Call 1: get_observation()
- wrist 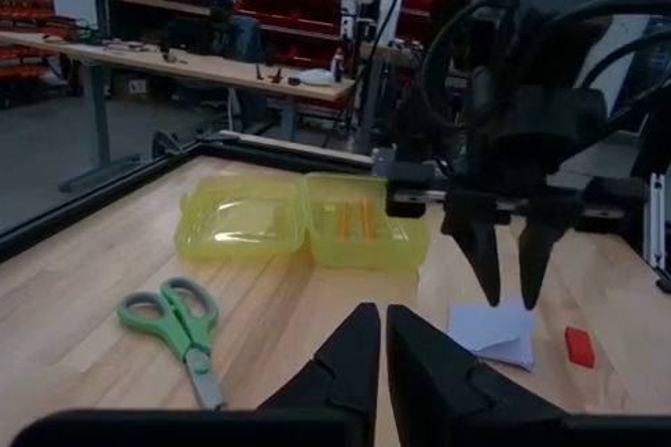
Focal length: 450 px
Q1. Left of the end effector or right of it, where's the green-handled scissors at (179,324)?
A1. left

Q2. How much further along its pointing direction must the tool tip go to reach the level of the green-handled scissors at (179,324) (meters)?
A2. 0.236 metres

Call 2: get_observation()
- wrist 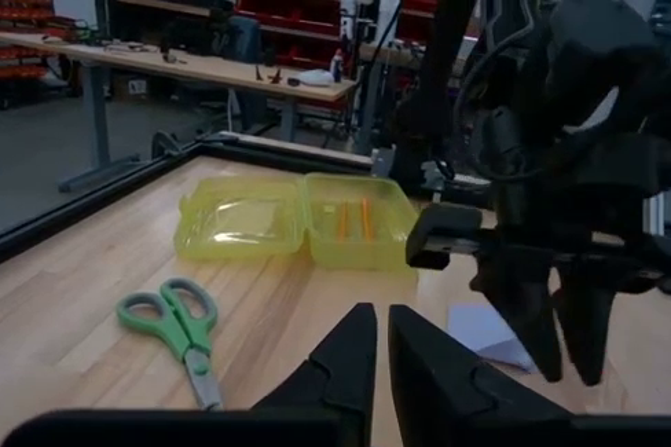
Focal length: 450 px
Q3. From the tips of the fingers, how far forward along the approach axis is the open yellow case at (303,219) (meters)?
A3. 0.426 metres

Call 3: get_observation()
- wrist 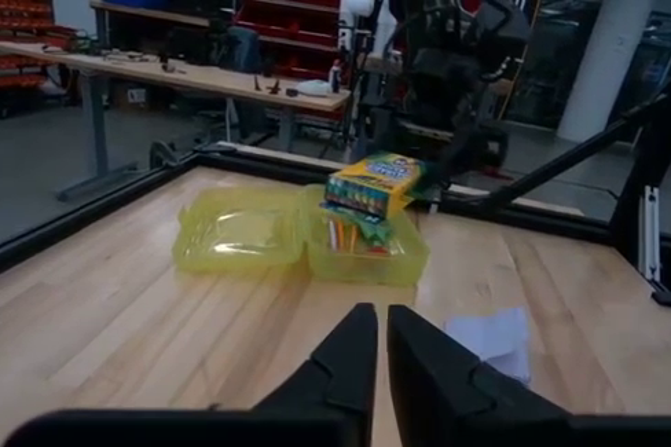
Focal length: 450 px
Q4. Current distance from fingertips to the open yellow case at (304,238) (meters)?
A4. 0.424 metres

